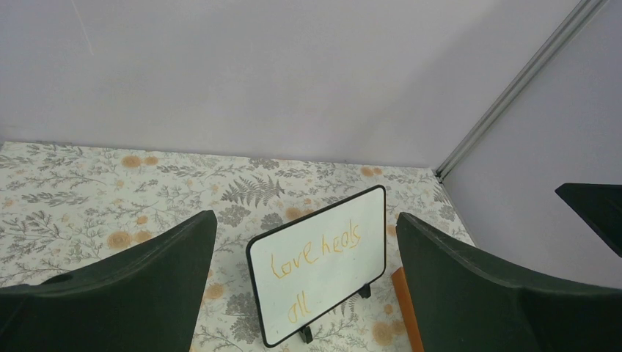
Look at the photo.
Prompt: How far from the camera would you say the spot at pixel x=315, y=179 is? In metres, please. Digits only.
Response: 0.849

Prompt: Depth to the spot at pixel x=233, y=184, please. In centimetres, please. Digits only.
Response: 75.4

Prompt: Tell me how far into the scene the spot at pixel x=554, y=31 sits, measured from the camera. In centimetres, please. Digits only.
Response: 73.2

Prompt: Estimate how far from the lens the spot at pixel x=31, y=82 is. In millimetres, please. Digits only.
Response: 573

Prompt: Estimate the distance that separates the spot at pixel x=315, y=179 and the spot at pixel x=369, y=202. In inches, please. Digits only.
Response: 11.0

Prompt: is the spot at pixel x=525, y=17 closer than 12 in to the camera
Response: No

